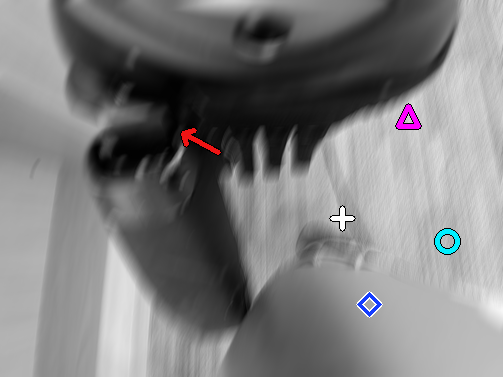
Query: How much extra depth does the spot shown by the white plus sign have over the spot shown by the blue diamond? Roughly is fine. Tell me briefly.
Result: 19 inches.
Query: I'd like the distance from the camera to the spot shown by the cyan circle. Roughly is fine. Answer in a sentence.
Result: It's about 21 inches away.
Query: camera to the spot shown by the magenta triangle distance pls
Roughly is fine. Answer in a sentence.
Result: That's 23 inches.
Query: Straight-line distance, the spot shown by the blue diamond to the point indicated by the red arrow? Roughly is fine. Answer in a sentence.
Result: That's roughly 4 inches.
